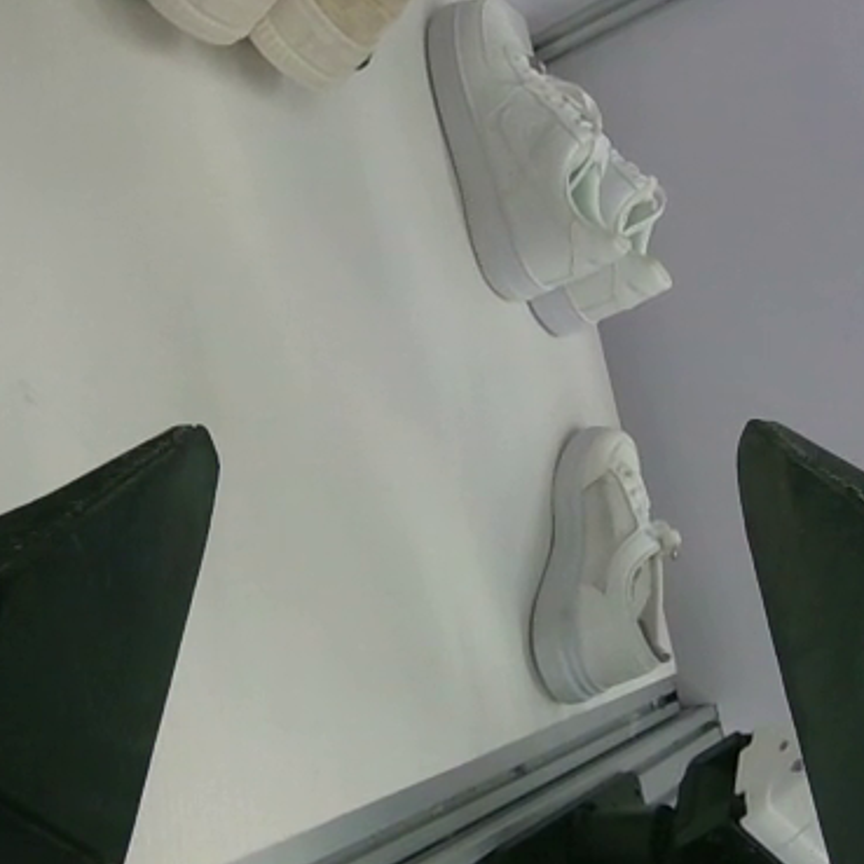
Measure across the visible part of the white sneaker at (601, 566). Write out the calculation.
True size ≈ 8.1 cm
Endpoints: (548, 562), (660, 571)
Apparent size = sqrt((660 - 548)^2 + (571 - 562)^2) = 112 px
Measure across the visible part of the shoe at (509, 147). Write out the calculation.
True size ≈ 12.2 cm
Endpoints: (454, 162), (599, 125)
Apparent size = sqrt((599 - 454)^2 + (162 - 125)^2) = 150 px
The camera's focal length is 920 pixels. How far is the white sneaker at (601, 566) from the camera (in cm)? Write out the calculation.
Distance = focal length * true size / apparent size = 920 * 8.1 / 112 = 66.5 cm
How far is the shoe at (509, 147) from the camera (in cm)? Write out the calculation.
Distance = focal length * true size / apparent size = 920 * 12.2 / 150 = 74.8 cm
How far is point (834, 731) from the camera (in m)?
0.109
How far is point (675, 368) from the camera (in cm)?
93.2
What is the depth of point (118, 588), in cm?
11.2
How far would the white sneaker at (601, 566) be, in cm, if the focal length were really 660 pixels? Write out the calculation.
Distance = focal length * true size / apparent size = 660 * 8.1 / 112 = 47.7 cm
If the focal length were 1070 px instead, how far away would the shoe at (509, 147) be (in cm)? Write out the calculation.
Distance = focal length * true size / apparent size = 1070 * 12.2 / 150 = 87.0 cm
